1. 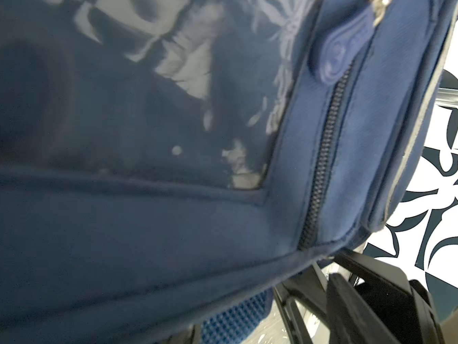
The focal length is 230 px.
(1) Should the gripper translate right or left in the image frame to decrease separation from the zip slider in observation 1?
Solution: Right.
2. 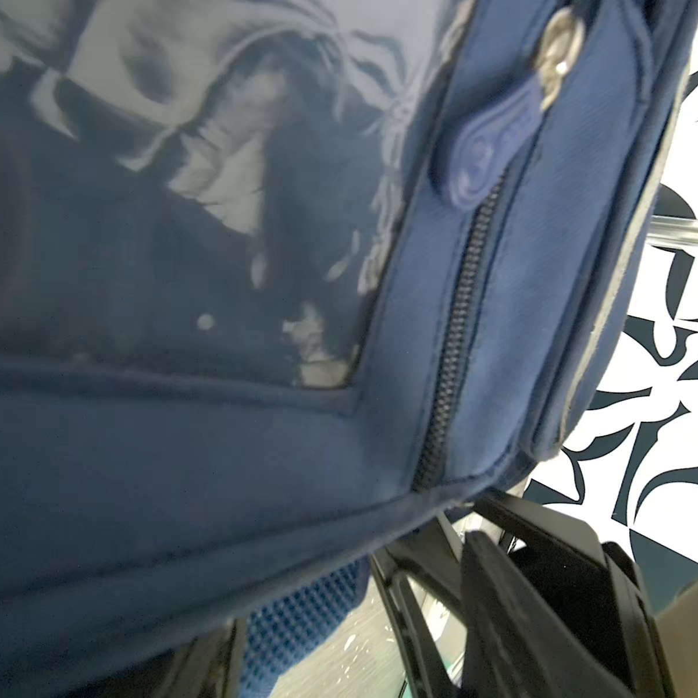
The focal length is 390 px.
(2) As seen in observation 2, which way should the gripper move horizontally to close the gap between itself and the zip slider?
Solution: Right.
